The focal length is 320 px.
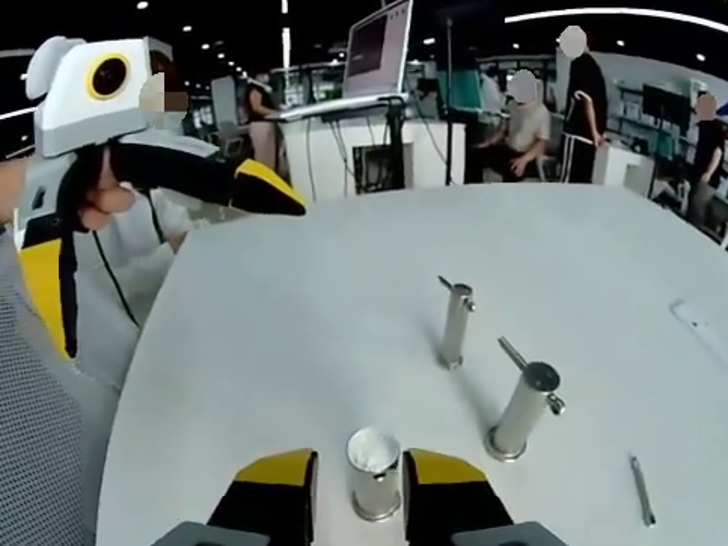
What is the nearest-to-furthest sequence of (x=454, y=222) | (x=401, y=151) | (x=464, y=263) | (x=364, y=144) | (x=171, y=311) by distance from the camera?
(x=171, y=311) < (x=464, y=263) < (x=454, y=222) < (x=401, y=151) < (x=364, y=144)

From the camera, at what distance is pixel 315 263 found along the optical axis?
0.358 meters

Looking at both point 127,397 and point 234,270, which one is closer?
point 127,397

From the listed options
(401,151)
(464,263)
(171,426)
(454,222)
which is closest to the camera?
(171,426)

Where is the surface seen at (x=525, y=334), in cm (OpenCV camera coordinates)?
(13.5, 4.7, 24.0)

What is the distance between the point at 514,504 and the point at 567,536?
41mm

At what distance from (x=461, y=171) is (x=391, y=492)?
2.287 meters

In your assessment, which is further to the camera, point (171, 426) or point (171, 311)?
point (171, 311)

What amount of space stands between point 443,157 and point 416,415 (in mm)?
2105

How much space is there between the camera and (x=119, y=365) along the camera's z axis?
0.226 metres

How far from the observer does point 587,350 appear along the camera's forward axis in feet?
0.709

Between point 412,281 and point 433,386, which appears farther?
point 412,281

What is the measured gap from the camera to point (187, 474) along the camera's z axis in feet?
0.471

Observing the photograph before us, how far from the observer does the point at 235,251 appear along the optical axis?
40.1cm

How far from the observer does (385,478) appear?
0.322ft

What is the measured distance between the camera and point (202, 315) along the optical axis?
0.927 feet

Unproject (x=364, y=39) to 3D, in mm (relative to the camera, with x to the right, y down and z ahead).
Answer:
(11, -624, 686)

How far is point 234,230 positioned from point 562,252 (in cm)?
47.8

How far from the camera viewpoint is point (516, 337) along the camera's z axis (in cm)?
23.8

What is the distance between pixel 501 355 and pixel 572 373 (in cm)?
6.1

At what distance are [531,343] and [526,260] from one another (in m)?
0.149

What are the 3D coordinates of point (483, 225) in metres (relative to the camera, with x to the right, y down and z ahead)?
(0.170, -0.071, 0.434)

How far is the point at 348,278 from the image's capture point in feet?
1.066
